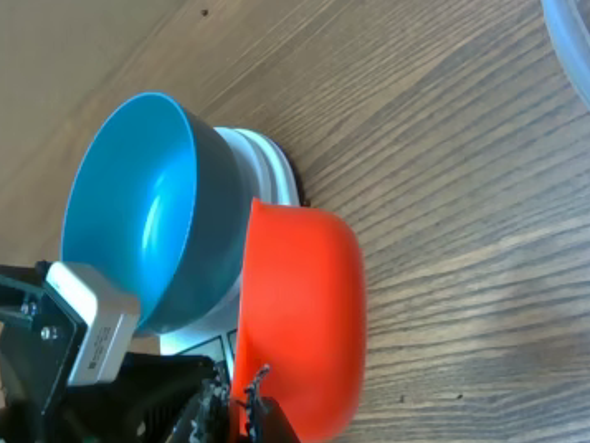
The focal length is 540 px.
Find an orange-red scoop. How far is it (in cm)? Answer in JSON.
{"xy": [303, 308], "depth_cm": 11.2}
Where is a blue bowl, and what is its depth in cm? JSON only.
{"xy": [156, 222], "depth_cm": 42.9}
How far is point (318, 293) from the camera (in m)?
0.113
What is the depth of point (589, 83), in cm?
18.8
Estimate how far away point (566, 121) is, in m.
0.262
